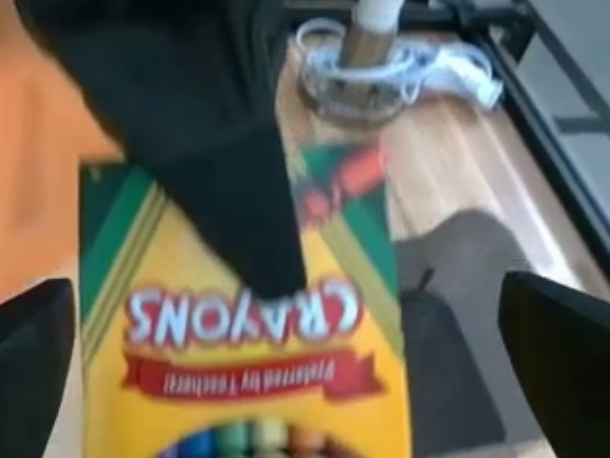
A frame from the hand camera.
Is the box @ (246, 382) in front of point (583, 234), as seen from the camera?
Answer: Yes
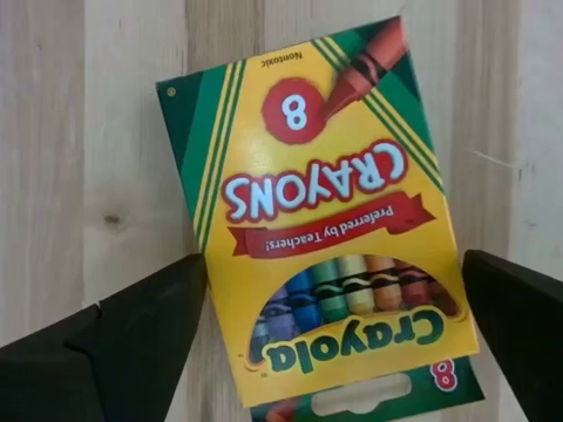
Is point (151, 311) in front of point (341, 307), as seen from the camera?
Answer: Yes
